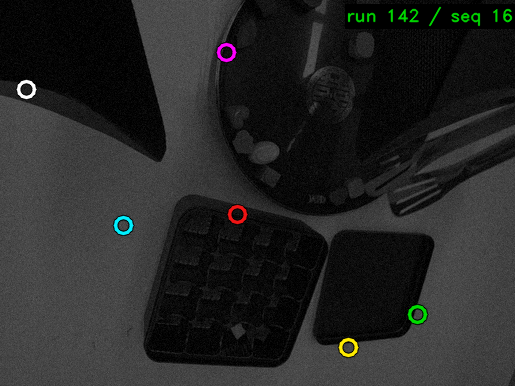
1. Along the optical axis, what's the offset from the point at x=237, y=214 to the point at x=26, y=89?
-27.5 centimetres
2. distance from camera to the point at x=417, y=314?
54.9 centimetres
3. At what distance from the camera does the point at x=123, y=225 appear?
35.8 centimetres
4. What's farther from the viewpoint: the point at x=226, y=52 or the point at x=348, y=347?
the point at x=348, y=347
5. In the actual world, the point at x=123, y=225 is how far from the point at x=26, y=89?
31.5 centimetres
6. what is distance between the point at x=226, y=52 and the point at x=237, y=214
17.5 centimetres
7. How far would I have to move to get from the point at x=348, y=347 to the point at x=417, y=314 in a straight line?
14.2 centimetres
